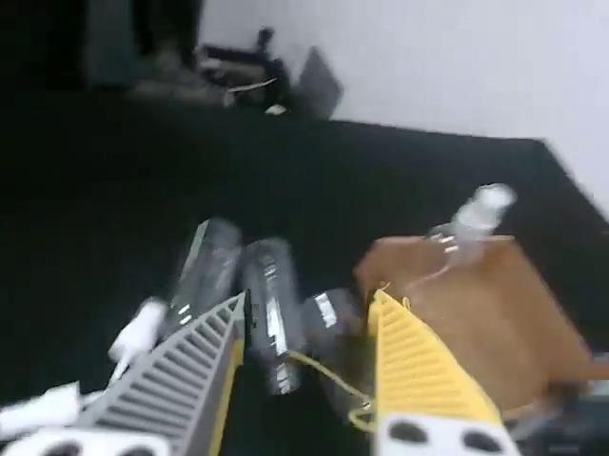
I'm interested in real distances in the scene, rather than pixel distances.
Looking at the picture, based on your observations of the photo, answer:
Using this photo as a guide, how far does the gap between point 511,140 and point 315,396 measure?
546 millimetres

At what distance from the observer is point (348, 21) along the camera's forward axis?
1153 millimetres

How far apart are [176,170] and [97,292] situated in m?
0.15

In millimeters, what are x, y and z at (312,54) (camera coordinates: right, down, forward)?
(60, -520, 1347)

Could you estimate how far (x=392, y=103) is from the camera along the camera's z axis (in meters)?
1.01

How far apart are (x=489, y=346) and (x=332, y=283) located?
16.0 cm

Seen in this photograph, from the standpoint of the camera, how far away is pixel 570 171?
653 mm

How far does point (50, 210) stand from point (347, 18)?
1.03m

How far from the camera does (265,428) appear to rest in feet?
0.96

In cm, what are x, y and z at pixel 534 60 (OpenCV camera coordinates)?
(38.3, -25.7, 68.9)

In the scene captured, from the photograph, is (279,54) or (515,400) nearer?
(515,400)

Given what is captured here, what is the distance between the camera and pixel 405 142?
1.895ft

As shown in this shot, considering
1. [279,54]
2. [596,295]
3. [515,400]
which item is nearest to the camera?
[515,400]

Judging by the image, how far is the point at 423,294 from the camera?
41.9cm

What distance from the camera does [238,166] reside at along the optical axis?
1.475ft

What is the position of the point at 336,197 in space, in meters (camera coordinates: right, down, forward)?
(0.047, -0.027, 0.468)

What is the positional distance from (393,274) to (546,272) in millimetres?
215

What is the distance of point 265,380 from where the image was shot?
1.034ft

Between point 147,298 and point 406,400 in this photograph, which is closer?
point 406,400

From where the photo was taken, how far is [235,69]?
5.829 feet

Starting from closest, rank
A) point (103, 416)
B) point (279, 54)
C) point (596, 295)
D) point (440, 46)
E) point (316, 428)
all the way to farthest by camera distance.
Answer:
point (103, 416)
point (316, 428)
point (596, 295)
point (440, 46)
point (279, 54)

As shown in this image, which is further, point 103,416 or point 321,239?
point 321,239

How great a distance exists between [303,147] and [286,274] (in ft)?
0.61
